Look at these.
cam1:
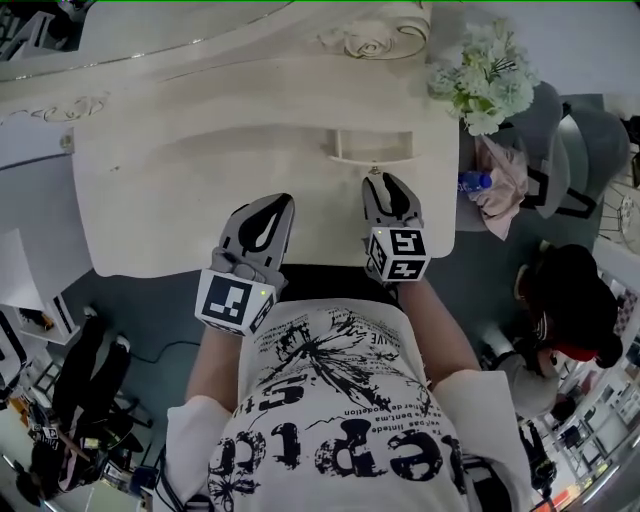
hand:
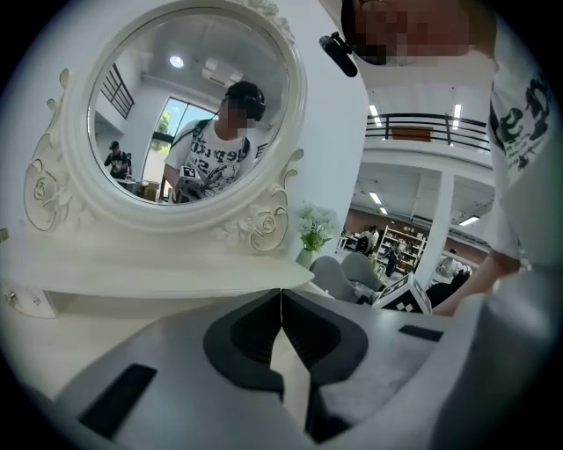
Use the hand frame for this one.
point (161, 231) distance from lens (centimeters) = 20
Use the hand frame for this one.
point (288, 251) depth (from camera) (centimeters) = 44
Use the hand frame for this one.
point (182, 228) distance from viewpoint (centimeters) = 22
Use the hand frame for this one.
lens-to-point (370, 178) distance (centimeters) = 332
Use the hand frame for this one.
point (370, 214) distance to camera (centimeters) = 453
